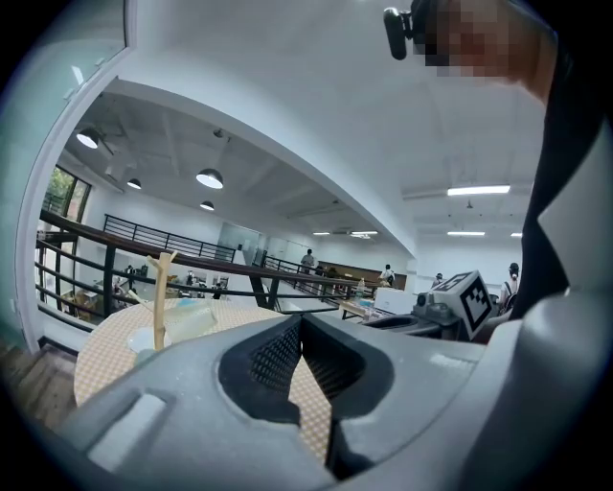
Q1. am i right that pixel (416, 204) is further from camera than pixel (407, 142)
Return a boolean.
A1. true

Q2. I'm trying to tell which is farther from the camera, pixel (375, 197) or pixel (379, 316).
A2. pixel (375, 197)

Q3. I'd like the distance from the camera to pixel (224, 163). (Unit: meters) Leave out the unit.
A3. 3.9

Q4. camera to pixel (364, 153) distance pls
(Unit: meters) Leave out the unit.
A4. 2.4

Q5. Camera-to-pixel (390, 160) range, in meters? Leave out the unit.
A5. 2.7

